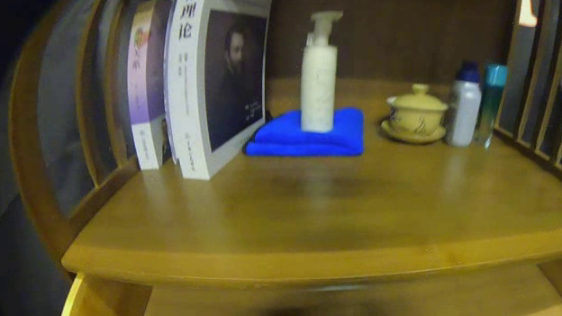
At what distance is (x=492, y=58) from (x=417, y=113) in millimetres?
240

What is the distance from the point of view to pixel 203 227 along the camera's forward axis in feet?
0.74

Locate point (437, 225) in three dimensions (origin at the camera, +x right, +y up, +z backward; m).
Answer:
(0.114, -0.057, -0.189)

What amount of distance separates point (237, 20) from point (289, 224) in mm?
260

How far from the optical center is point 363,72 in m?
0.45

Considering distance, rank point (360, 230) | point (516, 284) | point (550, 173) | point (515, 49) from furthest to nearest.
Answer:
1. point (515, 49)
2. point (550, 173)
3. point (516, 284)
4. point (360, 230)

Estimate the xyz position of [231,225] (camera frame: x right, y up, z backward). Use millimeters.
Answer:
(-41, -56, -222)

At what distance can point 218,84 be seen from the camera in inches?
11.98

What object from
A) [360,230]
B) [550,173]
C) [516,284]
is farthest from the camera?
[550,173]

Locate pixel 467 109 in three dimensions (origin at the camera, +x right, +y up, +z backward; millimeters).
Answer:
(229, 82, -319)

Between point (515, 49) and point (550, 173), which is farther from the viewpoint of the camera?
point (515, 49)

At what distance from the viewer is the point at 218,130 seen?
1.042 ft

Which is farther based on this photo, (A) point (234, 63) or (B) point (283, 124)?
(B) point (283, 124)

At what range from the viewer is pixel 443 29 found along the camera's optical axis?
0.40 m

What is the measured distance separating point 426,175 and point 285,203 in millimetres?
148

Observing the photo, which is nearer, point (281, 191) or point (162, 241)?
point (162, 241)

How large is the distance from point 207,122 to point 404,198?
21.0 cm

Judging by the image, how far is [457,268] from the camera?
0.477 feet

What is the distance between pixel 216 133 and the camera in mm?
316

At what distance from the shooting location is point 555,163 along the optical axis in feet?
0.81

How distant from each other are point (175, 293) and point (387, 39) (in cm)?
49.4

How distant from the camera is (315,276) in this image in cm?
16.1

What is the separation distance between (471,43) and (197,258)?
1.689 feet
